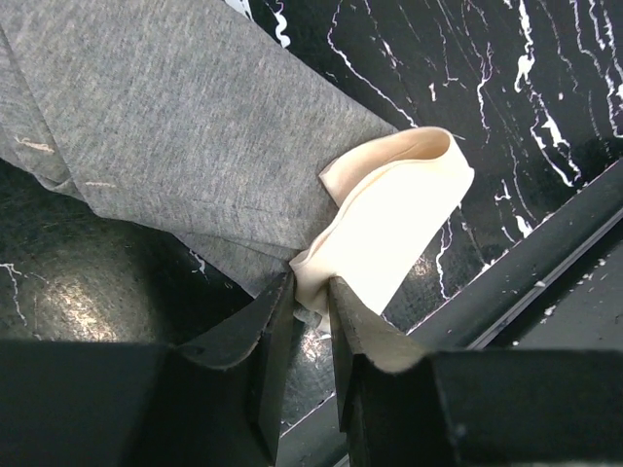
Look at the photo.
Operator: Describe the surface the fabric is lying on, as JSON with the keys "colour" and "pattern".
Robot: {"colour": "black", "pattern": "white marble-like veins"}
Operator: How much distance separates the camera from the point at (185,107), in cm?
Robot: 12.4 centimeters.
Operator: Judging by depth only, is the spot at (152,133) nearer to the viewer than the spot at (280,207)?
Robot: Yes.
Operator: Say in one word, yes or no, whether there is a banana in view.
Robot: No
Operator: What distance is the spot at (387,97) from the camera at, in cm?
Robot: 16.9 centimeters.
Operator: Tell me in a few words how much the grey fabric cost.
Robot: Can't tell from the photo.
Operator: What distance is there between the spot at (59,318) and the point at (185,107), in cm?
Robot: 8.2 centimeters.
